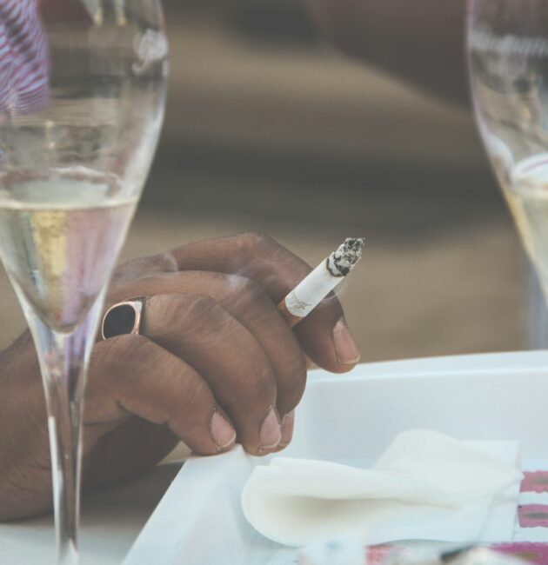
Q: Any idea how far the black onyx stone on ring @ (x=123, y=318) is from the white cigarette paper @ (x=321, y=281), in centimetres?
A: 6.8 centimetres.
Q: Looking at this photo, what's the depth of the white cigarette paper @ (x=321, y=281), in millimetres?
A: 604 millimetres.
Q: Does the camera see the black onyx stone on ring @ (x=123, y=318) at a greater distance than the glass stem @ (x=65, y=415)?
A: Yes.
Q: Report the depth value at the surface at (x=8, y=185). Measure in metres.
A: 0.490 metres.
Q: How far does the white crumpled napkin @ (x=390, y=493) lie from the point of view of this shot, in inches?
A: 22.8 inches.
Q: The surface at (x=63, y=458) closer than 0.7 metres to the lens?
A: Yes.
